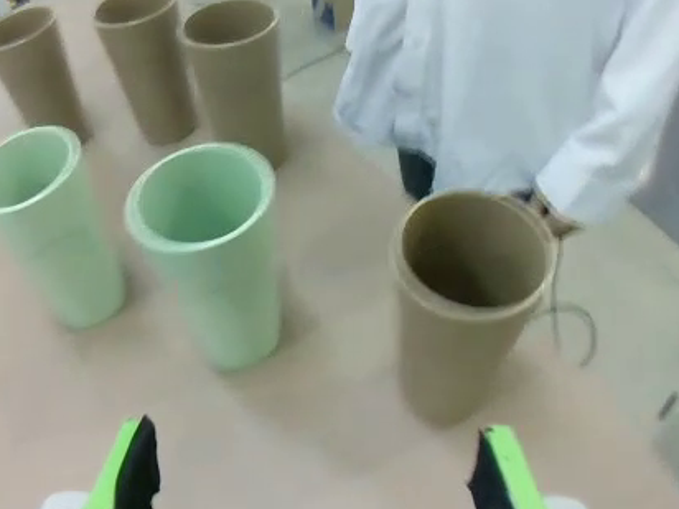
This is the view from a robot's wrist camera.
Does the mint cup at pixel 198,210 measure less than 4.3 centimetres from side to side? Yes or no? Answer: no
Find which of the mint cup at pixel 198,210 and the brown cup at pixel 51,88 lies farther from the camera. Answer: the brown cup
Could you tell me how far apart the end khaki cup at pixel 473,259 and the mint cup at pixel 198,210 really are (centimetres)? Spell it out. Answer: nineteen centimetres
